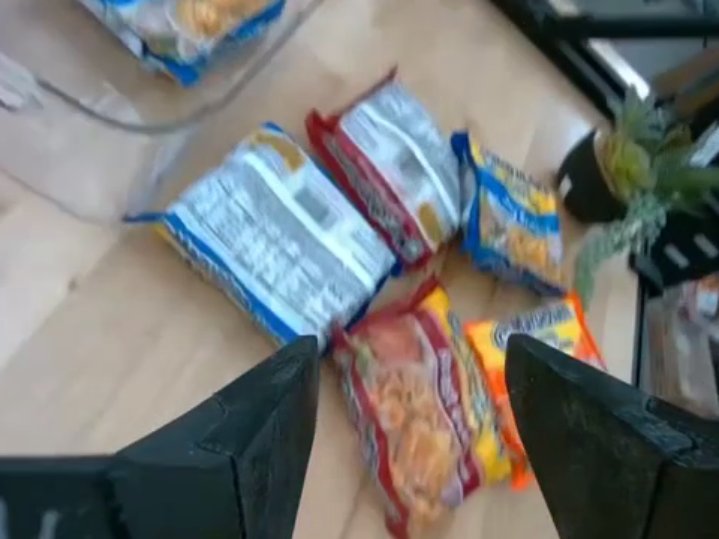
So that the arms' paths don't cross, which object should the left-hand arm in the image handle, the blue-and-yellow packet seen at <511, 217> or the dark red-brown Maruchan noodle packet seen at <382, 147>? the dark red-brown Maruchan noodle packet
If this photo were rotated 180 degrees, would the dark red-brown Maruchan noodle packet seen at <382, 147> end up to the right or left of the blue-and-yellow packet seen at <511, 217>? right
